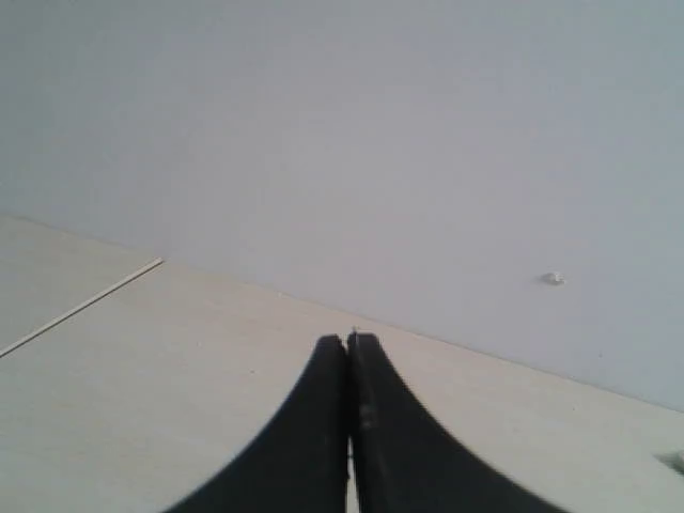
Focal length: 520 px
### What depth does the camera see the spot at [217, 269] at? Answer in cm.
72.8cm

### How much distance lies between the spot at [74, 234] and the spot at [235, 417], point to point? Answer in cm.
43.9cm

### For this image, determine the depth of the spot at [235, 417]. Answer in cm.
46.7cm

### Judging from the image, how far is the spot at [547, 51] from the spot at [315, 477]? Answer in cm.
56.7cm

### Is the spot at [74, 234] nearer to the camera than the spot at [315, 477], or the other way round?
The spot at [315, 477]

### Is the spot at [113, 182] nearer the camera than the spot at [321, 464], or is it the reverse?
The spot at [321, 464]

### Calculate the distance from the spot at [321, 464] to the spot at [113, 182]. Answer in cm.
71.6cm

